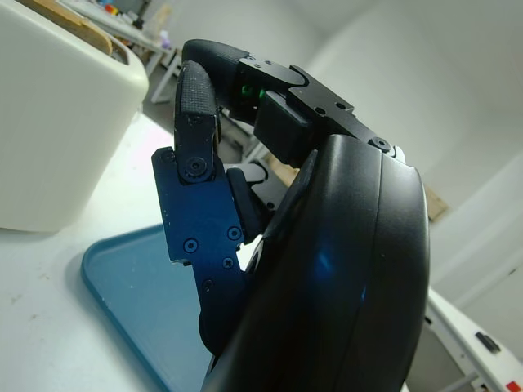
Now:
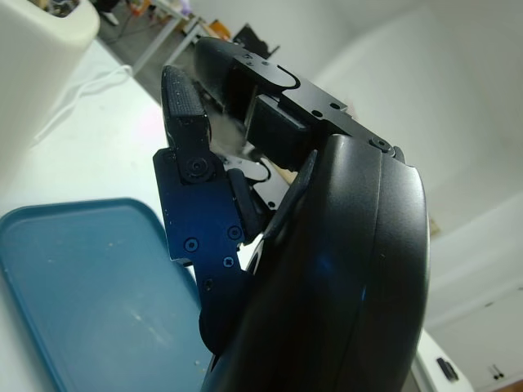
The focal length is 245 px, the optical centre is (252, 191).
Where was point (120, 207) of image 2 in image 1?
hidden
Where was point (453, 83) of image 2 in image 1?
[429, 65]
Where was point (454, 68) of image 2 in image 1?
[427, 50]
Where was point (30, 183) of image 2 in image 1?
[94, 220]
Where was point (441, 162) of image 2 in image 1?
[434, 141]
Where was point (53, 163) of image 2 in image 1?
[106, 200]
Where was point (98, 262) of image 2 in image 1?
[169, 282]
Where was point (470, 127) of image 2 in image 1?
[454, 103]
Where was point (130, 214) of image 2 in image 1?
hidden
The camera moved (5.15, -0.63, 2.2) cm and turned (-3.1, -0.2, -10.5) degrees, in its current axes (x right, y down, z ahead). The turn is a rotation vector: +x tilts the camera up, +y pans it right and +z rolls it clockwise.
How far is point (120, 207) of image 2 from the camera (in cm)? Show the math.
In image 1: hidden, so can't triangulate
Depth ~ 30.8 cm
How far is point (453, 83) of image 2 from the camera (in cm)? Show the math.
In image 1: (429, 65)
Lens distortion: small
Corrected for the turn = (429, 65) rotated by (3.1, 0.2, 10.5) degrees = (457, 83)
Disparity in x = 457 - 453 = 4 px, too small to triangulate
Depth ~ 294.8 cm
